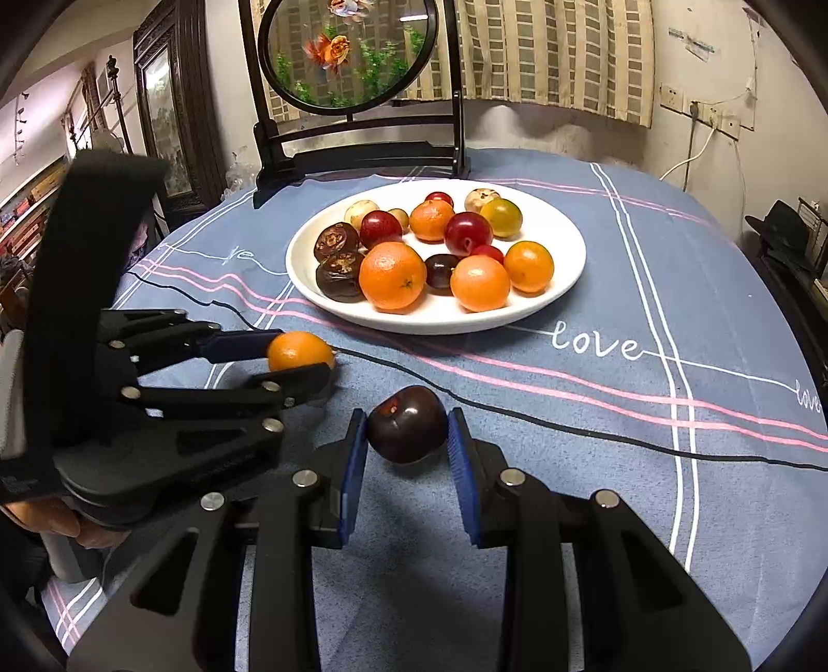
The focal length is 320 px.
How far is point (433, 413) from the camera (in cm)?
11.5
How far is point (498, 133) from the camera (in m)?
0.873
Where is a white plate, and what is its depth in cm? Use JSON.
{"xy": [392, 197], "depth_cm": 34.1}
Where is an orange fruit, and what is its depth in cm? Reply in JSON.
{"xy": [392, 271], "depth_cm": 19.6}
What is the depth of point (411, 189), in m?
0.343
